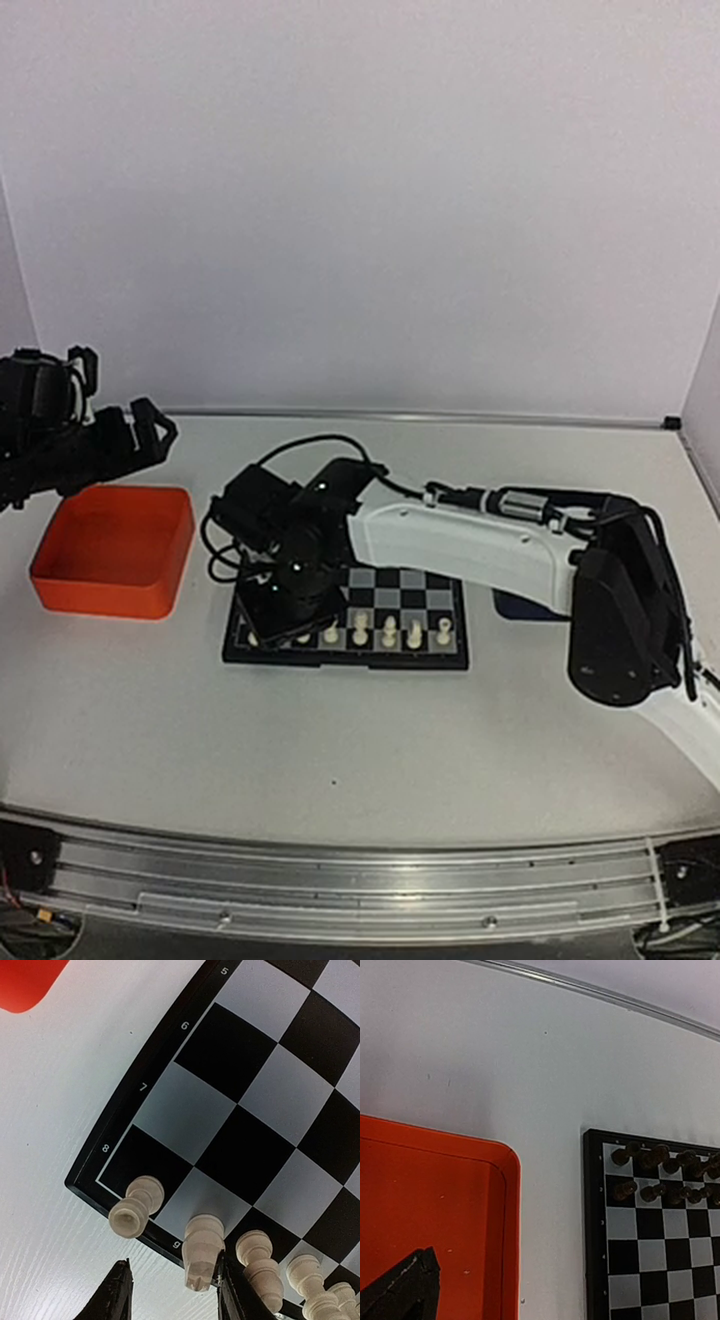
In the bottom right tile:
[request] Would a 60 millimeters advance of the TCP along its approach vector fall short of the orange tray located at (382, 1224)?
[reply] Yes
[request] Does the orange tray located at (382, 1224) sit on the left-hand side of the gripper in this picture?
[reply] Yes
